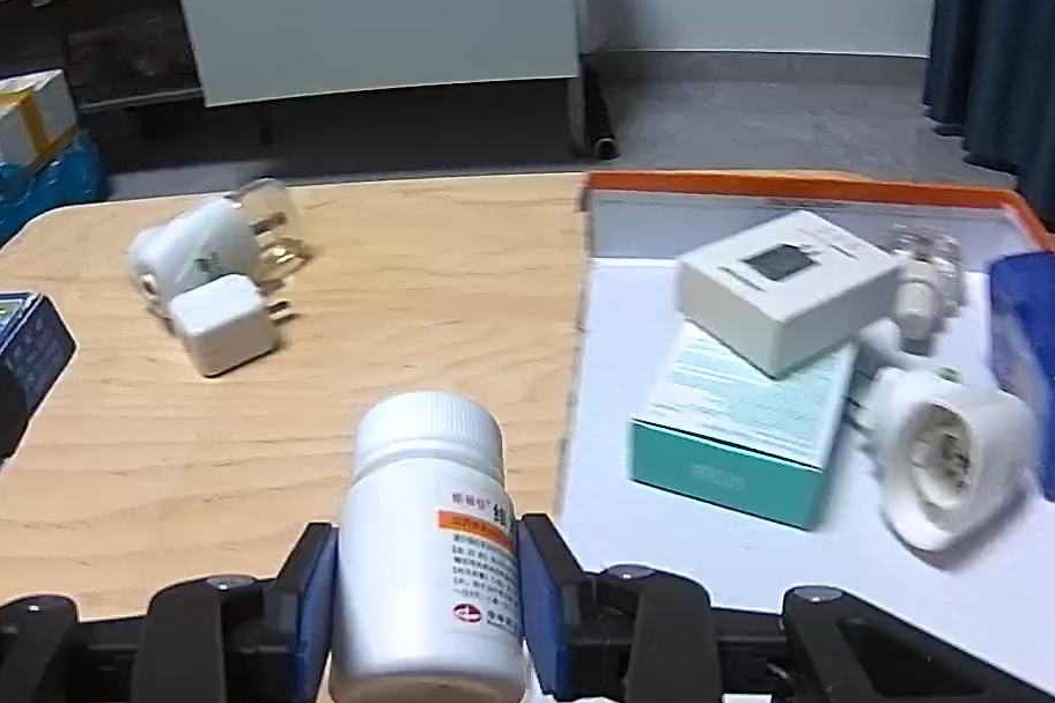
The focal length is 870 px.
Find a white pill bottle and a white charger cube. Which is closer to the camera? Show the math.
White pill bottle: at (432, 554), depth ≈ 11.9 cm
White charger cube: at (223, 330), depth ≈ 38.1 cm
Depths: 11.9 < 38.1
Closer to the camera: white pill bottle
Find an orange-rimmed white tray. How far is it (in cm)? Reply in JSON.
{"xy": [1054, 624], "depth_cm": 21.8}
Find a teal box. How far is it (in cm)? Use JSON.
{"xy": [743, 439], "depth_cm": 26.9}
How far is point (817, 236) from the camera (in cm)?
31.9
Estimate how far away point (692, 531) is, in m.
0.28
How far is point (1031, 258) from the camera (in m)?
0.28
